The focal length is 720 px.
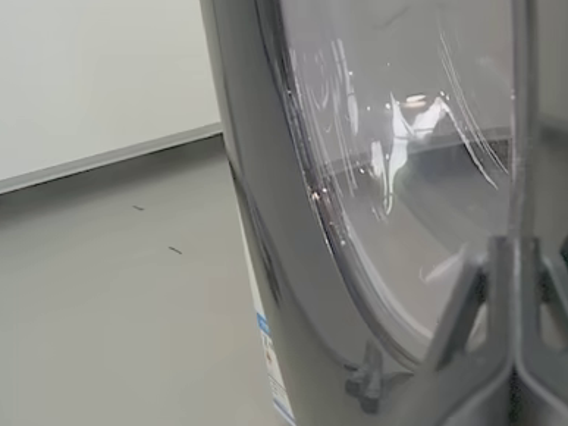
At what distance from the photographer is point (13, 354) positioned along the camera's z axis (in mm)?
810

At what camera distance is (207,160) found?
1.174 m

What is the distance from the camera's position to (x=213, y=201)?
106.2cm

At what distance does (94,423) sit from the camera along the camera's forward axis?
0.712 meters

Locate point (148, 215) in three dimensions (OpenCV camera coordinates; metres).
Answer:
(-0.173, 0.000, 1.044)

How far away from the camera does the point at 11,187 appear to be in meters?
1.155

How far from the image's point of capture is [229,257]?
0.939m

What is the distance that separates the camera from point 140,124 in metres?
1.313

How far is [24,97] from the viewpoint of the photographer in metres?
1.187

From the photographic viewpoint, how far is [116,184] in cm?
112.6

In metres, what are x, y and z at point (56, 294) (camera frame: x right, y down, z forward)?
(-0.244, 0.087, 0.899)
